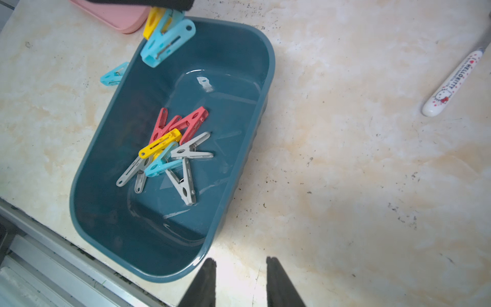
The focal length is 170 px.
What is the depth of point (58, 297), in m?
0.220
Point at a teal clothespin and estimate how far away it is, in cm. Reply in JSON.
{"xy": [166, 43], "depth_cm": 17.4}
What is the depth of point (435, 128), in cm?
17.7
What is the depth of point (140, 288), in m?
0.210
